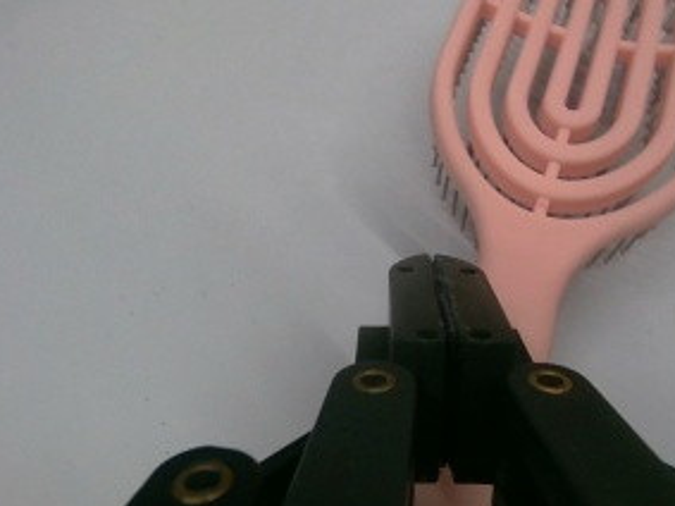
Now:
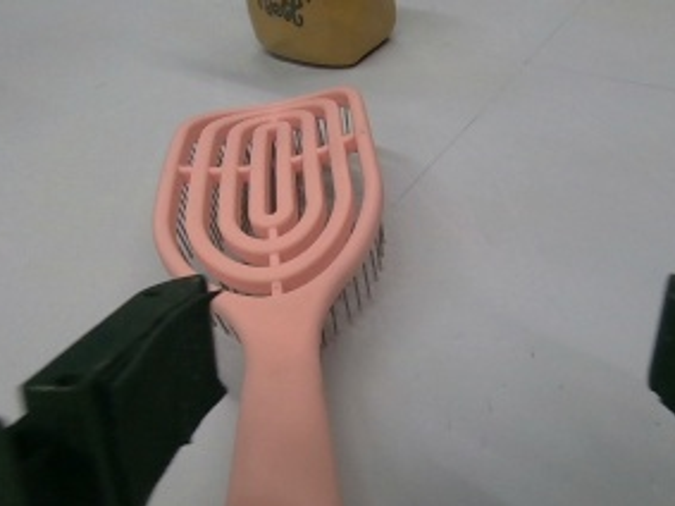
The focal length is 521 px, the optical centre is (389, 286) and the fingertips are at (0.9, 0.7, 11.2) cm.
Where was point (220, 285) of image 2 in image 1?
[481, 170]
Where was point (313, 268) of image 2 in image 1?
[596, 202]
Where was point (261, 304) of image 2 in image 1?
[517, 215]
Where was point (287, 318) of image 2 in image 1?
[540, 248]
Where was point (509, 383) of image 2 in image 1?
out of view
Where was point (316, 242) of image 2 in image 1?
[613, 171]
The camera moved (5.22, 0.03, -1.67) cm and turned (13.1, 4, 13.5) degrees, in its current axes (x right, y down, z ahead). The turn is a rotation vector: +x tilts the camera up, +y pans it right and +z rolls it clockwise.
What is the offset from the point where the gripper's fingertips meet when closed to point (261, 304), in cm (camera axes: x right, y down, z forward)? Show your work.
In image 1: (517, 215)
Lens distortion: small
Without the rotation = (517, 215) rotated by (-13.1, -4, -13.5) degrees = (472, 311)
Disparity in x = 472 - 261 = 211 px
Pixels from centre = 472 - 389 = 83 px
Depth = (focal length * move right - pixels from centre * move ahead) / disparity = (521 * 5.22 - 83 * (-1.67)) / 211 = (2719.62 - (-138.61)) / 211 = 2858.23 / 211 = 13.5 cm
Right of the camera = (x - centre x) * depth / focal length = (261 - 389) * 13.5 / 521 = -3.3 cm
Down from the camera = (y - centre y) * depth / focal length = (304 - 286) * 13.5 / 521 = 0.5 cm
Offset = (right, down, depth) - fingertips = (-3.3, 0.5, 13.5) - (0.9, 0.7, 11.2) = (-4.2, -0.2, 2.3) cm
Would closing now pinch that exact spot? no
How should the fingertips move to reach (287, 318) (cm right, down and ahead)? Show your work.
In image 1: (540, 248)
Lens distortion: small
Without the rotation = (540, 248) rotated by (-13.1, -4, -13.5) degrees = (503, 337)
Disparity in x = 503 - 287 = 216 px
Pixels from centre = 503 - 389 = 114 px
Depth = (focal length * move right - pixels from centre * move ahead) / disparity = (521 * 5.22 - 114 * (-1.67)) / 216 = (2719.62 - (-190.38)) / 216 = 2910 / 216 = 13.5 cm
Right of the camera = (x - centre x) * depth / focal length = (287 - 389) * 13.5 / 521 = -2.6 cm
Down from the camera = (y - centre y) * depth / focal length = (318 - 286) * 13.5 / 521 = 0.8 cm
Offset = (right, down, depth) - fingertips = (-2.6, 0.8, 13.5) - (0.9, 0.7, 11.2) = (-3.5, 0.1, 2.3) cm
Would closing now pinch that exact spot? no
